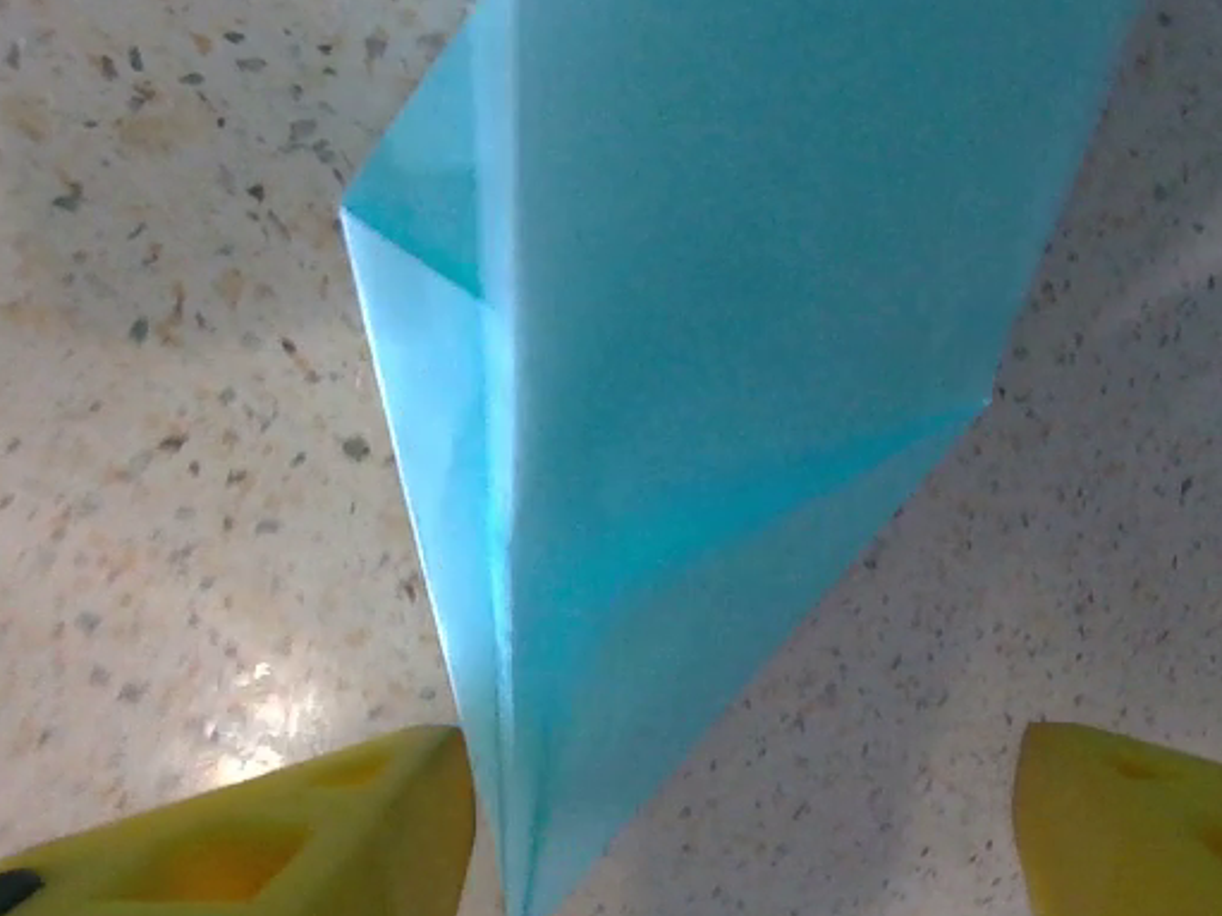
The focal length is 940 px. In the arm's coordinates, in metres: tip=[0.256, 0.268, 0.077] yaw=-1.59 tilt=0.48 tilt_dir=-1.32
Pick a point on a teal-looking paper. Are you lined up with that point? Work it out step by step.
Teal-looking paper: pixel (701, 223)
Where the gripper would land: (567, 540)
Error right in the picture ≈ 0.023 m
Error up in the picture ≈ 0.046 m
Picture right, in the arm's axes = (cos(yaw), sin(yaw)) = (cos(-1.59), sin(-1.59)) = (-0.019, -1.000)
Picture up, in the arm's axes = (-sin(yaw), cos(yaw)) = (1.000, -0.019)
Move = error right × picture right + error up × picture up = 0.023 × (-0.019, -1.000) + 0.046 × (1.000, -0.019) = (0.046, -0.024) m
Goal = tip + move = (0.256, 0.268) + (0.046, -0.024) = (0.302, 0.244) m
Distance to move = √(0.046² + (-0.024)²) = 0.052 m
Lined up (within 0.02 m)? 0.052 ≥ 0.02, so no
